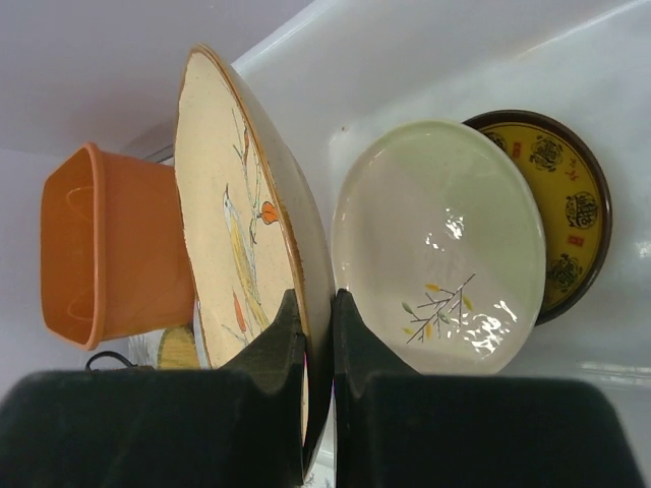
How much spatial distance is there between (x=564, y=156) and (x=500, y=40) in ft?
0.34

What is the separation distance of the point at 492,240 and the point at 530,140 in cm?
7.2

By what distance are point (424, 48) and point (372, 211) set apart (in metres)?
0.13

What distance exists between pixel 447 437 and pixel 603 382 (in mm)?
288

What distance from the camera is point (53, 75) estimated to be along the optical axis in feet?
1.46

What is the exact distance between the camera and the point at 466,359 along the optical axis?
27.9 centimetres

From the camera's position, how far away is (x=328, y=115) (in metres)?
0.39

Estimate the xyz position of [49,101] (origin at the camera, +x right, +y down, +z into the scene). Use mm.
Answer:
(-362, -193, 517)

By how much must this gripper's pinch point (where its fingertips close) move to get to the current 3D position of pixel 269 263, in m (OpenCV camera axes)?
(-0.023, -0.012, 0.025)

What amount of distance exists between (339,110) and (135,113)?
35.3 centimetres

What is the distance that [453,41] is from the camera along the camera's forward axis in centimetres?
28.8

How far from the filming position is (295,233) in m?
0.11

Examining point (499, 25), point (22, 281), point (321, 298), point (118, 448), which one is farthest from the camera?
point (22, 281)

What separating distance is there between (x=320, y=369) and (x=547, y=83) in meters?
0.27

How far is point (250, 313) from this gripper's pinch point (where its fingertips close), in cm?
7.1

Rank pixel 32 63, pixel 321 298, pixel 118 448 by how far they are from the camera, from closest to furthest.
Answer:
pixel 118 448 → pixel 321 298 → pixel 32 63

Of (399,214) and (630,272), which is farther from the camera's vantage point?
(399,214)

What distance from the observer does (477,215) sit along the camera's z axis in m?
0.26

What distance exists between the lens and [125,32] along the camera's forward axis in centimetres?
35.8

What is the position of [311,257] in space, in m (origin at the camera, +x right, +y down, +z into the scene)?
(-0.004, 0.003, 0.114)

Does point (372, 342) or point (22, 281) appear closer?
point (372, 342)

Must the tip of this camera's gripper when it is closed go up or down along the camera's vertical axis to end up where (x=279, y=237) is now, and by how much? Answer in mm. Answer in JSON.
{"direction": "up", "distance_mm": 24}

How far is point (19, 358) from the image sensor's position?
30.70 inches

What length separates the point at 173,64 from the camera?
42.5 centimetres

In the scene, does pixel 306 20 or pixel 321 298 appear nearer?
pixel 321 298

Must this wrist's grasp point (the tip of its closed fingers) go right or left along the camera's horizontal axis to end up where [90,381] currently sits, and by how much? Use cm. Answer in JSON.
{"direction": "left", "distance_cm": 1.9}

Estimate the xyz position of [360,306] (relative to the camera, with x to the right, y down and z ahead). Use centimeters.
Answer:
(3.2, 5.3, 36.6)
